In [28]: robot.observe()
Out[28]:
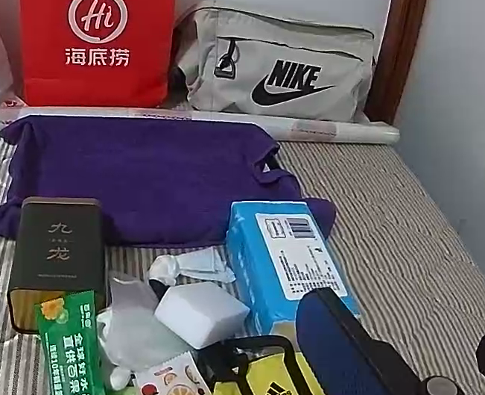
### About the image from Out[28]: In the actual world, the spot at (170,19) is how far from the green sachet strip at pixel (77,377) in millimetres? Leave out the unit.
516

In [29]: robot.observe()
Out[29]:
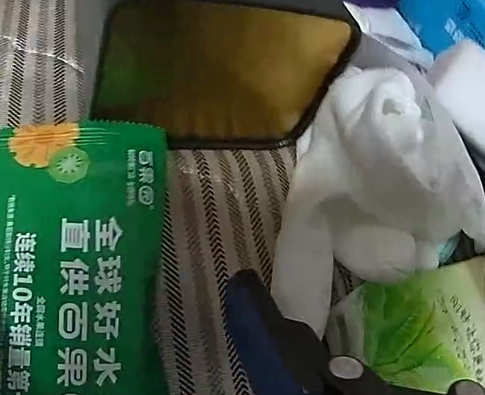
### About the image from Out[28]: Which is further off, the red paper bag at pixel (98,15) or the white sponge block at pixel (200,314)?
red paper bag

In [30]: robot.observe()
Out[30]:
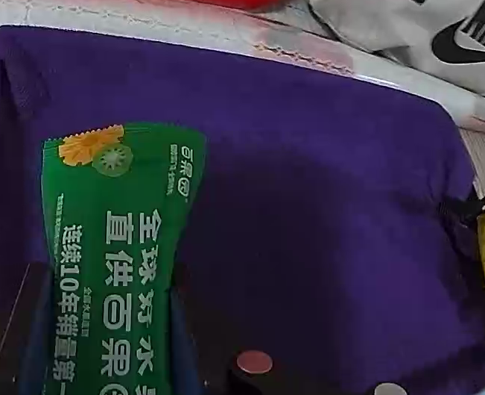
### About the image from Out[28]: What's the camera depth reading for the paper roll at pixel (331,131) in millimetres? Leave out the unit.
749

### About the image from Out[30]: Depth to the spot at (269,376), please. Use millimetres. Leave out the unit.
81

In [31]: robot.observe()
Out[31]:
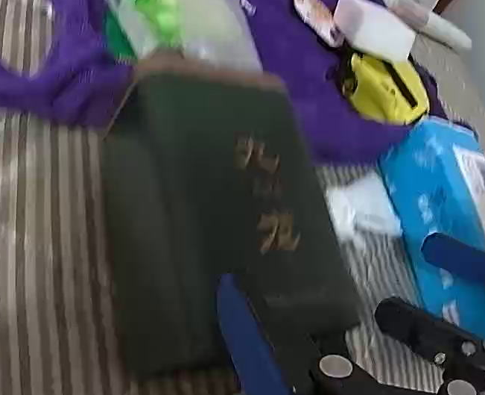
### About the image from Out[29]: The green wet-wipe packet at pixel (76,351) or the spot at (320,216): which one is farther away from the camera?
spot at (320,216)

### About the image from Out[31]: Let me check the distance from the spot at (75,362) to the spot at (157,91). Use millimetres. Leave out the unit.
112

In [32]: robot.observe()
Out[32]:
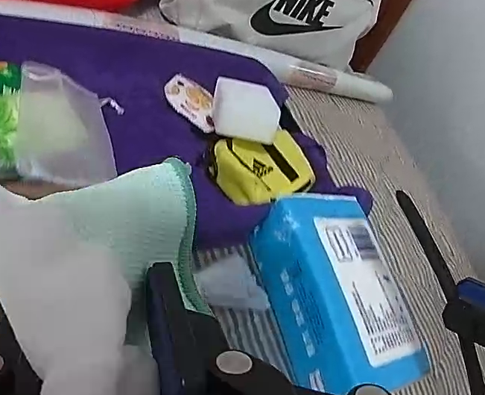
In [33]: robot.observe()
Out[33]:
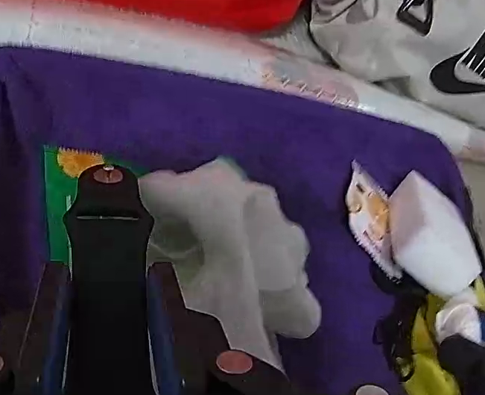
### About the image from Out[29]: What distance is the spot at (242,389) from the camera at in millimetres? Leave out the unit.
126

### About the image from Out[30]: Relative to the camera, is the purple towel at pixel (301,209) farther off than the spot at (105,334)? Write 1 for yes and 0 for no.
1

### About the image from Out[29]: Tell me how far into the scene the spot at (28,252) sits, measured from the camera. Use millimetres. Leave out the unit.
103

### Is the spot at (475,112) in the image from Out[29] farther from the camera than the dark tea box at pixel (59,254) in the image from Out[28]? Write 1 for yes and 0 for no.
0

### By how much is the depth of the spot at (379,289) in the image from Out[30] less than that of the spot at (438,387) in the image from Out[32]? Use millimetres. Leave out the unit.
124

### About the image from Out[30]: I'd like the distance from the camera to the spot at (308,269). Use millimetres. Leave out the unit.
247

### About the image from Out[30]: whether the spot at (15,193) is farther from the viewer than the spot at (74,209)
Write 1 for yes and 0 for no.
1

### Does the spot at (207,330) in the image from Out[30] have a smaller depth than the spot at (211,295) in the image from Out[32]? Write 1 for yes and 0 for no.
1

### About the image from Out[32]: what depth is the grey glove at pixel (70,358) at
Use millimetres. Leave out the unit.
81

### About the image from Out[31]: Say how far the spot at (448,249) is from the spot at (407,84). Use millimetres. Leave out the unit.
184

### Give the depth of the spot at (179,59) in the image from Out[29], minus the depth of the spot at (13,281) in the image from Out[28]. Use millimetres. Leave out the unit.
-204

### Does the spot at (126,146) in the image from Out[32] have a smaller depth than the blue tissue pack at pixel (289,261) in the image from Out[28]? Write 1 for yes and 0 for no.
1

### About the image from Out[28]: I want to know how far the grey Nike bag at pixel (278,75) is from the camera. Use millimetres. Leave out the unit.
710

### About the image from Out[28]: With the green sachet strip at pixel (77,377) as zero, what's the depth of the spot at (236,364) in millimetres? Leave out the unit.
60

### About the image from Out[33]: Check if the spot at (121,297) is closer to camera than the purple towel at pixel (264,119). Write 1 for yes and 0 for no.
1

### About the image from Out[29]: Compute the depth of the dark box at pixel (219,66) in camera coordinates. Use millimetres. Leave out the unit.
132

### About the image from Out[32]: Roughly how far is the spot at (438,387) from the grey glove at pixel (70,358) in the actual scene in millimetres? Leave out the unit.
413

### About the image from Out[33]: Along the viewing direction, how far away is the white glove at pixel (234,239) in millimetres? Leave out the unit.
131

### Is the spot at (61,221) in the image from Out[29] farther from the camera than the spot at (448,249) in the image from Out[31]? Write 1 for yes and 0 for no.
0

